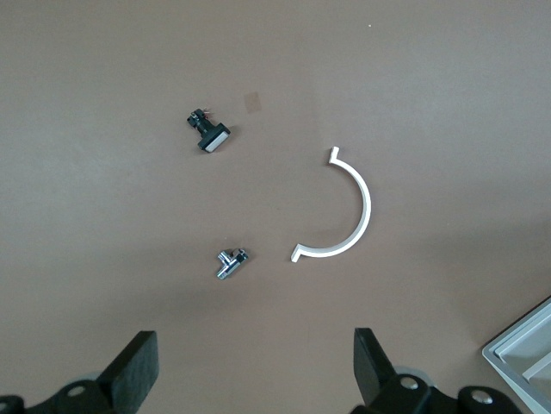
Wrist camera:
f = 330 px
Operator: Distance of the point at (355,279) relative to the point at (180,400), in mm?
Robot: About 382 millimeters.
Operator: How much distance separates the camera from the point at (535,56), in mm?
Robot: About 511 millimeters.
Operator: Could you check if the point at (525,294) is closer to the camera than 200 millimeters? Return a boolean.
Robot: False
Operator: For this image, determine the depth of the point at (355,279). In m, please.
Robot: About 0.560 meters.
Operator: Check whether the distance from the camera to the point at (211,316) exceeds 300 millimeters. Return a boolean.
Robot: True
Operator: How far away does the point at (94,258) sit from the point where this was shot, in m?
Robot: About 0.566 meters.
